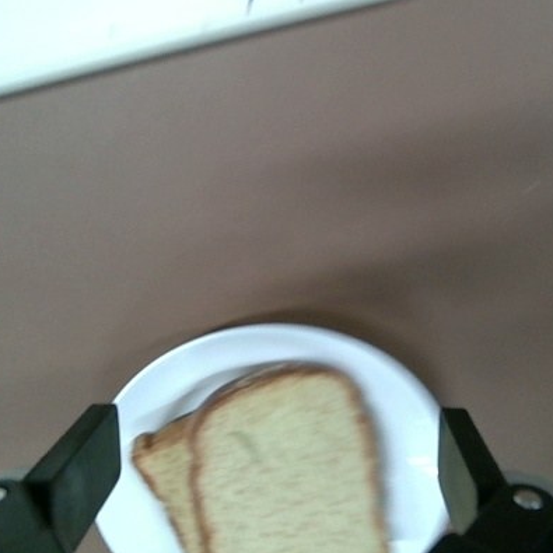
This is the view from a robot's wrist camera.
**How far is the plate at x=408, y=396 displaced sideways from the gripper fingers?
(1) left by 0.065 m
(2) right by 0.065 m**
2

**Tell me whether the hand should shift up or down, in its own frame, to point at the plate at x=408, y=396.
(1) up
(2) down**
2

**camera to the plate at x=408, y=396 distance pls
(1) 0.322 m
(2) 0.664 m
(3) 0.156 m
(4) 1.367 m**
1

